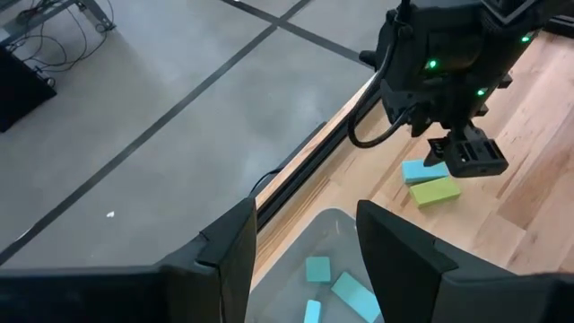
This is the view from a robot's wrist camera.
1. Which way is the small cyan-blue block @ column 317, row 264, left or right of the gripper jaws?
Pretty sure it's right.
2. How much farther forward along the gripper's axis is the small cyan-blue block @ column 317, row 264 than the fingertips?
Roughly 0.207 metres ahead of the tips.
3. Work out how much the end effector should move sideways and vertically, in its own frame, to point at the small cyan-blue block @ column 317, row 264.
It's 0.026 metres to the right and 0.191 metres down in the gripper's frame.
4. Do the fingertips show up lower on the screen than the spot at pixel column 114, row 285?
No.
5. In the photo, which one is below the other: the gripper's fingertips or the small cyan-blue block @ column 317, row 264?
In the photo, the small cyan-blue block @ column 317, row 264 is below the gripper's fingertips.
